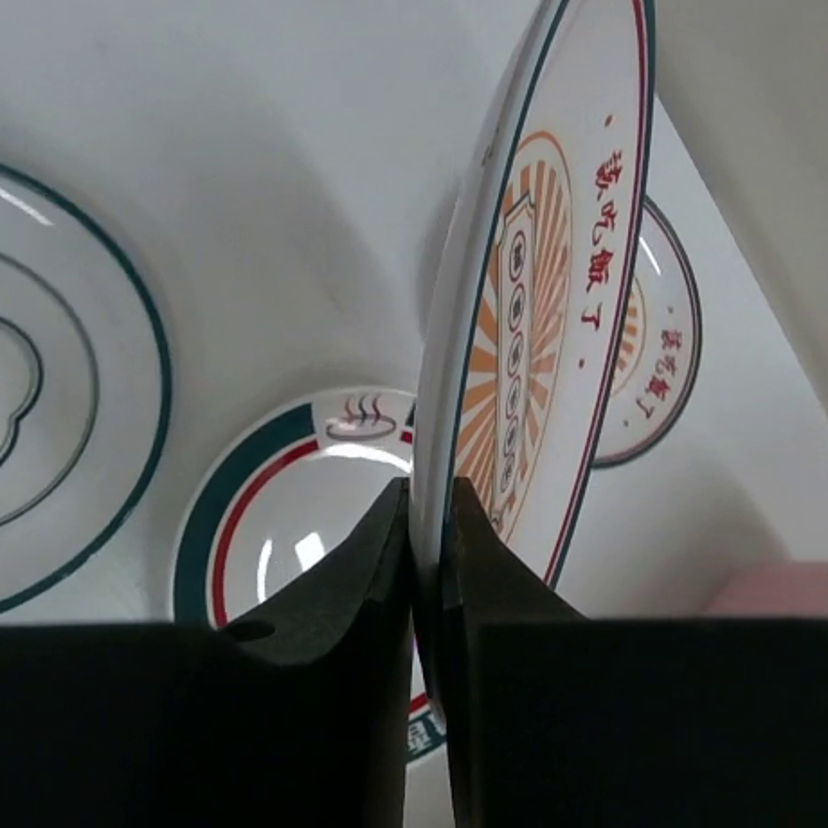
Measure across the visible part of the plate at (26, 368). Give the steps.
Physical size ≈ 16.8 cm
Opposite edges: (25, 177), (25, 600)
Size in pixels = 600 - 177 = 423 px
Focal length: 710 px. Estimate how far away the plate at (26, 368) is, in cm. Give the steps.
Distance = focal length × physical size / size in pixels = 710 × 16.8 / 423 = 28.2 cm
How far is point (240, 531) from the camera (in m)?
0.311
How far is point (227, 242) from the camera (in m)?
0.325
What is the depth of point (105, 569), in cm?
28.9
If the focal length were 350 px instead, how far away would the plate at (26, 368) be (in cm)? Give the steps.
Distance = focal length × physical size / size in pixels = 350 × 16.8 / 423 = 13.9 cm
